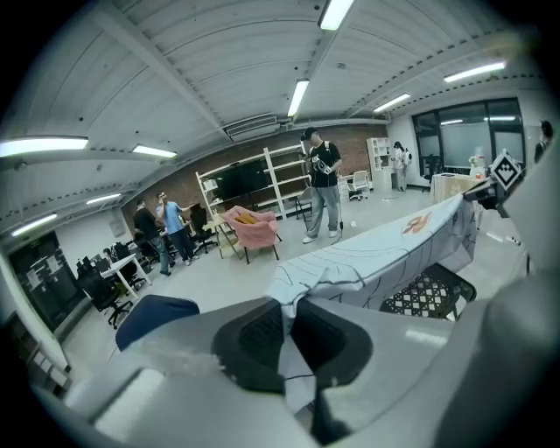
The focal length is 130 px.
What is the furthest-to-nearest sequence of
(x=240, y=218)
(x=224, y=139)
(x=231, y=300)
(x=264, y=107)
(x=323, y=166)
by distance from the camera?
(x=224, y=139) > (x=264, y=107) > (x=240, y=218) > (x=323, y=166) > (x=231, y=300)

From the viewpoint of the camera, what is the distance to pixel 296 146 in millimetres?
3056

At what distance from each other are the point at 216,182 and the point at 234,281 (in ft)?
8.304

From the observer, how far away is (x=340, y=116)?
10.900ft

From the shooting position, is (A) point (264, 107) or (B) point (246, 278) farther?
(A) point (264, 107)

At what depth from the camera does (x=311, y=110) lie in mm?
2883

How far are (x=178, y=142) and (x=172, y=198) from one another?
6.728ft

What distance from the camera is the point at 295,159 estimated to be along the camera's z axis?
362.7 cm

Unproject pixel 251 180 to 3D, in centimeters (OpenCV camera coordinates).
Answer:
(-82.7, -118.1, 311.7)

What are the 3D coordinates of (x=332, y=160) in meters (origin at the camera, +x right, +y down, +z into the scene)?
(0.639, -0.902, 1.589)

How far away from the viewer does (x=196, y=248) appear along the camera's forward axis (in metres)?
3.159

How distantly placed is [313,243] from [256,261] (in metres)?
0.937

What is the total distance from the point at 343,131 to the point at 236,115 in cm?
325.8

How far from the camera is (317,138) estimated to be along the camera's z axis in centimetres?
153.0

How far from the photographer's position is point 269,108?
2424 mm

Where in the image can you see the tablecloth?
(376, 258)

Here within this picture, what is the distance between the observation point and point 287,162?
11.910 feet

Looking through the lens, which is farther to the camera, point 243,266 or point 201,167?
point 201,167
